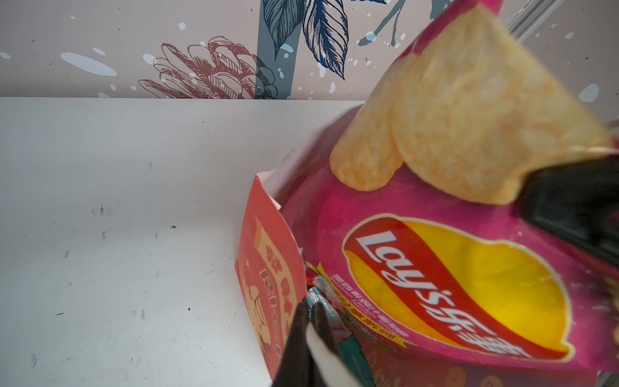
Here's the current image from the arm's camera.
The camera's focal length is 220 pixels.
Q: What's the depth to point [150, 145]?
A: 381 millimeters
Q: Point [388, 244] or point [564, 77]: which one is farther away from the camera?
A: point [564, 77]
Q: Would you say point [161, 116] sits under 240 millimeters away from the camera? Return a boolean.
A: false
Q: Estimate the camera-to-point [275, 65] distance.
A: 475 millimeters
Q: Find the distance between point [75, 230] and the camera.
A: 296 millimeters
